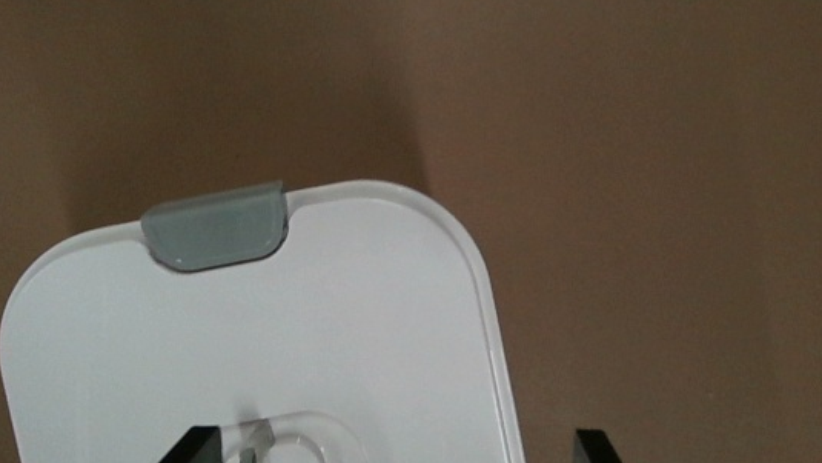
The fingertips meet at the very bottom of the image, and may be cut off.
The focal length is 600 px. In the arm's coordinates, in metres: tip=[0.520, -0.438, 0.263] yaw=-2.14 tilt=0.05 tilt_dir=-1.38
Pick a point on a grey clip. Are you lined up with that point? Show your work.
Grey clip: pixel (231, 228)
Spot straight below the gripper: (405, 355)
Error right in the picture ≈ -0.077 m
Error up in the picture ≈ 0.061 m
Picture right, in the arm's axes = (cos(yaw), sin(yaw)) = (cos(-2.14), sin(-2.14)) = (-0.539, -0.842)
Picture up, in the arm's axes = (-sin(yaw), cos(yaw)) = (0.842, -0.539)
Move = error right × picture right + error up × picture up = -0.077 × (-0.539, -0.842) + 0.061 × (0.842, -0.539) = (0.093, 0.032) m
Goal = tip + move = (0.520, -0.438) + (0.093, 0.032) = (0.613, -0.406) m
Distance to move = √(0.093² + 0.032²) = 0.098 m
Lined up (within 0.02 m)? 0.098 ≥ 0.02, so no
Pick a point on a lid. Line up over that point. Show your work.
Lid: pixel (357, 340)
Spot straight below the gripper: (405, 355)
Error right in the picture ≈ -0.022 m
Error up in the picture ≈ 0.007 m
Picture right, in the arm's axes = (cos(yaw), sin(yaw)) = (cos(-2.14), sin(-2.14)) = (-0.539, -0.842)
Picture up, in the arm's axes = (-sin(yaw), cos(yaw)) = (0.842, -0.539)
Move = error right × picture right + error up × picture up = -0.022 × (-0.539, -0.842) + 0.007 × (0.842, -0.539) = (0.018, 0.015) m
Goal = tip + move = (0.520, -0.438) + (0.018, 0.015) = (0.538, -0.423) m
Distance to move = √(0.018² + 0.015²) = 0.023 m
Lined up before the move (within 0.02 m)? 0.023 ≥ 0.02, so no
